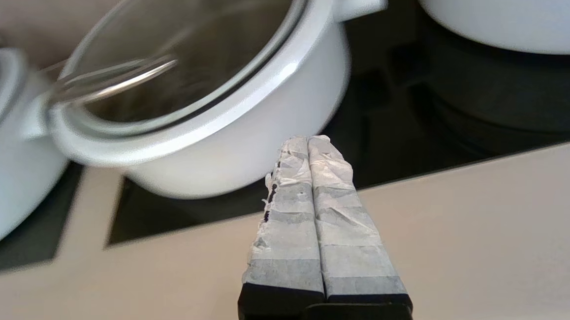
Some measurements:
Prompt: Tell which is farther away: the spot at pixel (297, 28) or the spot at pixel (488, 59).
A) the spot at pixel (488, 59)
B) the spot at pixel (297, 28)
Response: A

Prompt: When you look at this picture and think about how far things are from the camera, which would you say is nearer, the spot at pixel (189, 273) or the spot at pixel (500, 255)?
A) the spot at pixel (189, 273)
B) the spot at pixel (500, 255)
Response: B

Prompt: Estimate the distance that separates the spot at pixel (161, 301) and the spot at pixel (38, 89).
A) 32.6cm
B) 49.0cm
Response: A

Prompt: Say which is more distant from the camera: the spot at pixel (548, 235) or the spot at pixel (38, 89).
A) the spot at pixel (548, 235)
B) the spot at pixel (38, 89)
Response: B

